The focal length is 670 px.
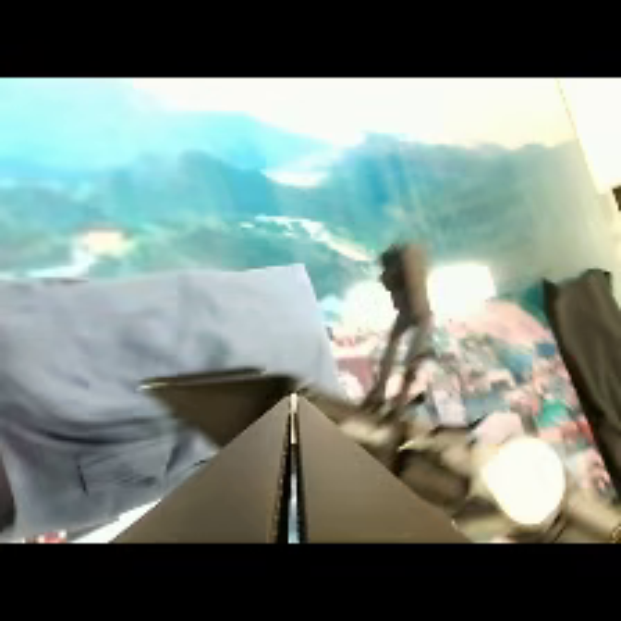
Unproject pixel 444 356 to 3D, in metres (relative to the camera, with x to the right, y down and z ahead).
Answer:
(0.194, 0.044, 0.831)

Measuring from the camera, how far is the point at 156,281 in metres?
0.60

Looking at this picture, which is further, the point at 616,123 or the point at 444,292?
the point at 616,123

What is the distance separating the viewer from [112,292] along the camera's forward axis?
571 millimetres

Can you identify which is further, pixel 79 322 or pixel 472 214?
pixel 472 214

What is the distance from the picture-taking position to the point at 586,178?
3.816ft

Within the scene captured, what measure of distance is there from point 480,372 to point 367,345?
0.20 metres

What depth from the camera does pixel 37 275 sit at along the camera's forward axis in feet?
1.82

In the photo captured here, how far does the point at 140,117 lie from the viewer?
2.141 ft

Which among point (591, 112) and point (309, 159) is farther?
point (591, 112)

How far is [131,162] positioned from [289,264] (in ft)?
0.63

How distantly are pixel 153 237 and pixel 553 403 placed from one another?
2.039ft

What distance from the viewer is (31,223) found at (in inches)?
22.13

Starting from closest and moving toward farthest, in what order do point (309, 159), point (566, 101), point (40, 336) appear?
point (40, 336)
point (309, 159)
point (566, 101)

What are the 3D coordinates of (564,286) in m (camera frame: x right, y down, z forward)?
(0.418, -0.052, 1.013)

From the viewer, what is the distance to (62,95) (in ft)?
2.00

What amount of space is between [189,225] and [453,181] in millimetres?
439

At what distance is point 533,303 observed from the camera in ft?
3.20

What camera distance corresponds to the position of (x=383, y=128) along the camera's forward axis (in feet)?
2.85

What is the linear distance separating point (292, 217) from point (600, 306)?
0.57 m

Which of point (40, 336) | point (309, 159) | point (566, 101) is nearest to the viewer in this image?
point (40, 336)

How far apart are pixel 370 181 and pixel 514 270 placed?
0.928 feet

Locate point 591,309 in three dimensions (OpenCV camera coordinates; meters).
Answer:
(0.463, -0.019, 1.019)
